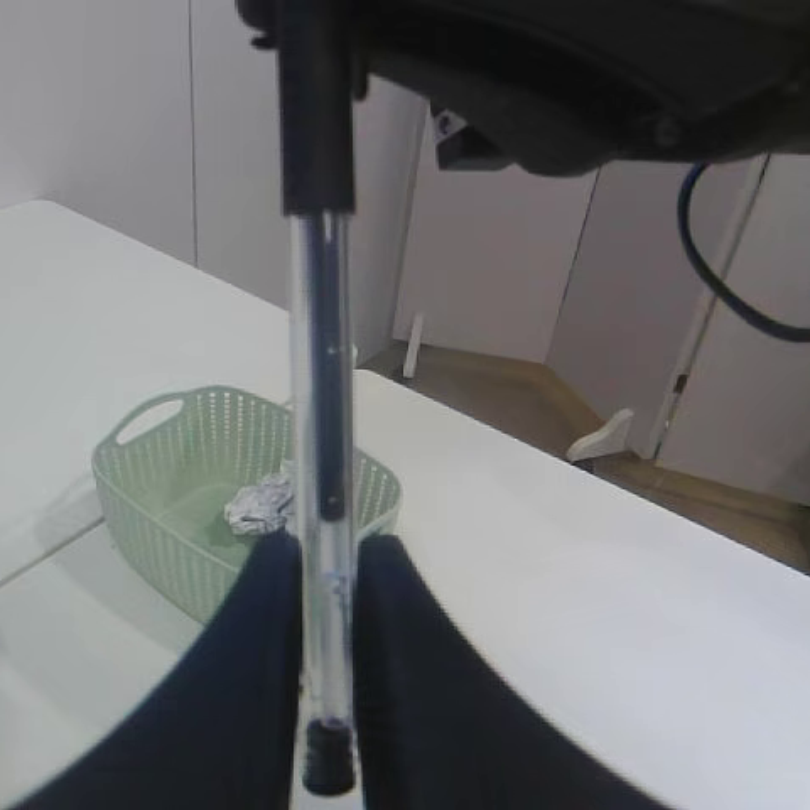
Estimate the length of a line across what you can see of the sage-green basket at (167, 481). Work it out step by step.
Real size ≈ 16.2 cm
Edges: (137, 570), (228, 388)
Size in pixels = sqrt((228 - 137)^2 + (570 - 388)^2) = 203 px
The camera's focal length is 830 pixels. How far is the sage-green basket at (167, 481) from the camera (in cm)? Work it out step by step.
Depth = focal length * real size / size in pixels = 830 * 16.2 / 203 = 66.2 cm
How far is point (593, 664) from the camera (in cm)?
58.9
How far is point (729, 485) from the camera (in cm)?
192.5
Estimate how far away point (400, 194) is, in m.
1.997
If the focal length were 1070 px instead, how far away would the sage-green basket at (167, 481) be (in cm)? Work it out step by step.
Depth = focal length * real size / size in pixels = 1070 * 16.2 / 203 = 85.4 cm
